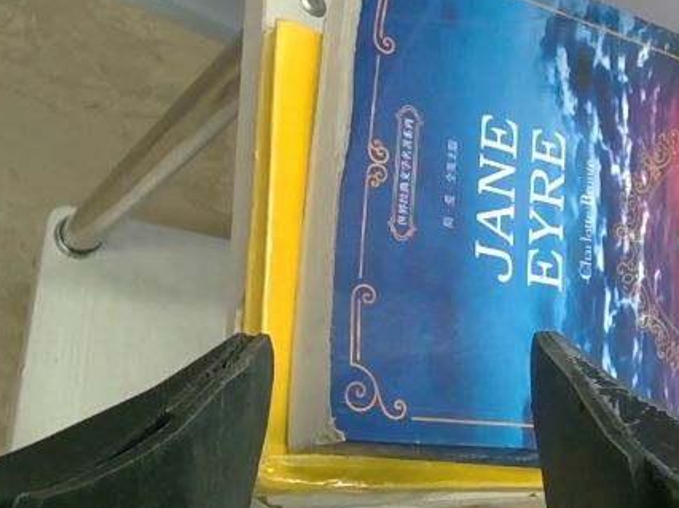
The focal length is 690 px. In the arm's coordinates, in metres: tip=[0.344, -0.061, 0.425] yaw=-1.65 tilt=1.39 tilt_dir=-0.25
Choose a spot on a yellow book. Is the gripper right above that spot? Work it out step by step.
Yellow book: at (300, 472)
Going straight down, the gripper lands at: (322, 376)
Offset right in the picture ≈ 0.010 m (measured parallel to the ground, though from here the point appears left of the landing spot)
Offset up in the picture ≈ -0.019 m
Picture right, in the arm's axes = (cos(yaw), sin(yaw)) = (cos(-1.65), sin(-1.65)) = (-0.079, -0.997)
Picture up, in the arm's axes = (-sin(yaw), cos(yaw)) = (0.997, -0.079)
Move = offset right * picture right + offset up * picture up = 0.010 * (-0.079, -0.997) + (-0.019) * (0.997, -0.079) = (-0.020, -0.008) m
Target = tip + move = (0.344, -0.061) + (-0.020, -0.008) = (0.324, -0.069) m
Length of the move = sqrt((-0.020)^2 + (-0.008)^2) = 0.022 m
Lined up (within 0.02 m)? 0.022 >= 0.02, so no
